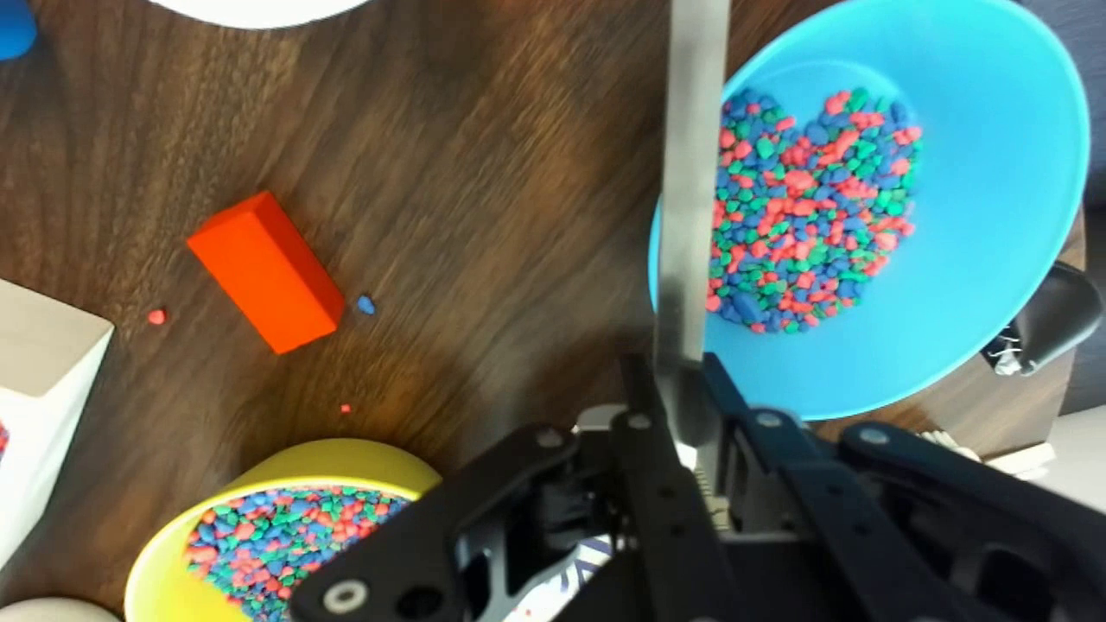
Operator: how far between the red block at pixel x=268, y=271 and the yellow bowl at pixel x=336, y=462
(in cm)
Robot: 8.6 centimeters
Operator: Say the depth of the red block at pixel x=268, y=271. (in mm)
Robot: 252 millimeters
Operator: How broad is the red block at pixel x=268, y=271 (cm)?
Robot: 3.7 centimeters
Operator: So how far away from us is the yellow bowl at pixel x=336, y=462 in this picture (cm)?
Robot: 27.3 centimeters
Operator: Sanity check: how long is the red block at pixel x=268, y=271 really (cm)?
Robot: 6.2 centimeters
